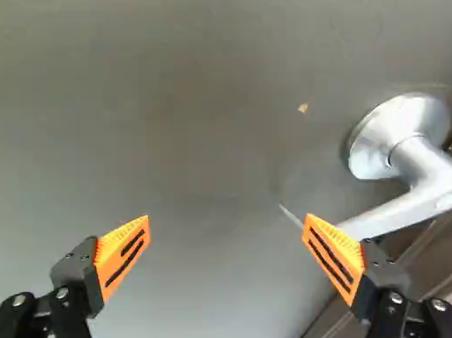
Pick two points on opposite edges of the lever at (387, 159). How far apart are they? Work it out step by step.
Physical size ≈ 9.0 cm
Opposite edges: (367, 115), (417, 222)
Size in the image = √((417 − 367)² + (222 − 115)²) = 118 px
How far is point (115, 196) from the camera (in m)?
0.21
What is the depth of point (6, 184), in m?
0.20
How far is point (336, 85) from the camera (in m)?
0.16
